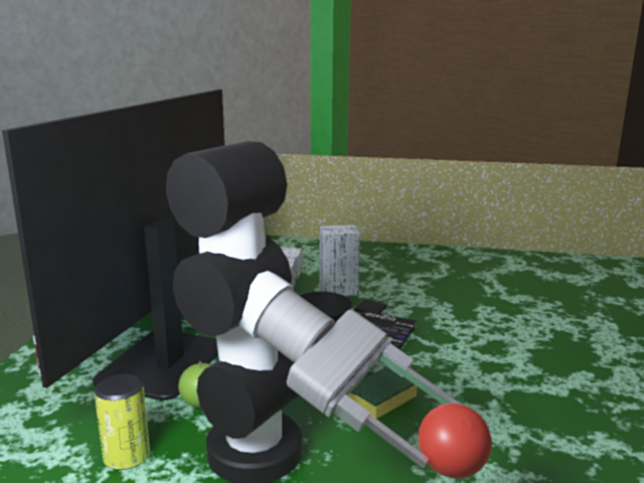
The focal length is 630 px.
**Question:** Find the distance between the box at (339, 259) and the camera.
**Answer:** The box at (339, 259) sits about 145.4 centimeters away.

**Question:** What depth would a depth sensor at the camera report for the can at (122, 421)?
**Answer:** Estimated at 86.7 centimeters.

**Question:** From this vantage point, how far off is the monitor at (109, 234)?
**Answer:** I'd estimate 97.5 centimeters.

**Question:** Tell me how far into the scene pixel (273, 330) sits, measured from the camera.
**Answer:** Depth: 77.0 centimeters.

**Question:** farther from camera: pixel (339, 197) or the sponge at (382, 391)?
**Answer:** Pixel (339, 197).

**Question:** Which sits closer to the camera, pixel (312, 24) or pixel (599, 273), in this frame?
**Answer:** Pixel (599, 273) is nearer the lens.

